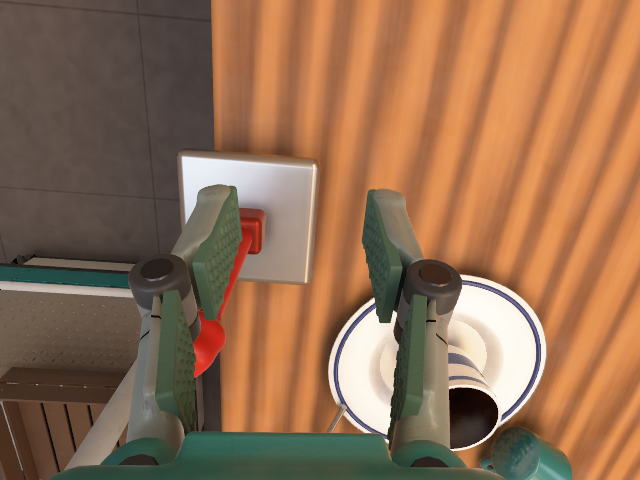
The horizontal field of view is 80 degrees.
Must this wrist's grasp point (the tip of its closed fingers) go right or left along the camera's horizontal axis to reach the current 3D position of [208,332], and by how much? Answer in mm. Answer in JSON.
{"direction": "left", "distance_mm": 49}

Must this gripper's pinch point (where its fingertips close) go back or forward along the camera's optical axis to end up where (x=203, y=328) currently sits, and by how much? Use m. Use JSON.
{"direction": "forward", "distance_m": 0.051}

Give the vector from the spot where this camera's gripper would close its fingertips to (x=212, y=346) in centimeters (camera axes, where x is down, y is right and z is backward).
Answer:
(5.4, -4.6, -5.1)

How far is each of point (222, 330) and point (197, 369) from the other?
2.2cm

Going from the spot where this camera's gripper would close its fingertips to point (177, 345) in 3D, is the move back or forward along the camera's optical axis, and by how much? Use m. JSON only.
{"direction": "back", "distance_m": 0.052}

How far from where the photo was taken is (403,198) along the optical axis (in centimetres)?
13.4

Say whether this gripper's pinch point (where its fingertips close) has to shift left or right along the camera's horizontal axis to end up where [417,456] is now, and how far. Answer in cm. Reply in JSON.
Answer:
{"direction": "right", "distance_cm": 2.3}

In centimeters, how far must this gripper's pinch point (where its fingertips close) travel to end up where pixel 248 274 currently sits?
25.4

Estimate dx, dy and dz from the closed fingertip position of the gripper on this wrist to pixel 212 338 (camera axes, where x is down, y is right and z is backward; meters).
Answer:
(0.051, -0.047, -0.053)

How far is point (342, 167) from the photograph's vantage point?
0.396m

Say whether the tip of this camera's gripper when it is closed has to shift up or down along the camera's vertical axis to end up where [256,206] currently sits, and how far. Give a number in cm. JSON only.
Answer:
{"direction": "up", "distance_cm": 2.9}

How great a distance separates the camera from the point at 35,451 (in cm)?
122.9

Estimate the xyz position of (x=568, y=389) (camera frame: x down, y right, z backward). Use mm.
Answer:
(202, 336, -514)

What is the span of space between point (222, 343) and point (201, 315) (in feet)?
0.061

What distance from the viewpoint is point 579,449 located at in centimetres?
55.7

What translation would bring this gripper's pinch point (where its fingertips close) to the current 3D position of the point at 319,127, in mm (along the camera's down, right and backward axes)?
(-111, 6, -244)

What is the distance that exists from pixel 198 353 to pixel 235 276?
85mm

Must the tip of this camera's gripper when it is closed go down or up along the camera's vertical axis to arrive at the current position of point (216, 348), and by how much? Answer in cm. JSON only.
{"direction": "down", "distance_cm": 5.6}

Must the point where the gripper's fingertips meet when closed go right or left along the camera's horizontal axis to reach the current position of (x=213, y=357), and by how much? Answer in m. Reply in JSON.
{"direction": "left", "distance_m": 0.046}

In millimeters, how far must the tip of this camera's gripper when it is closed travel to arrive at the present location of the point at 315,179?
215
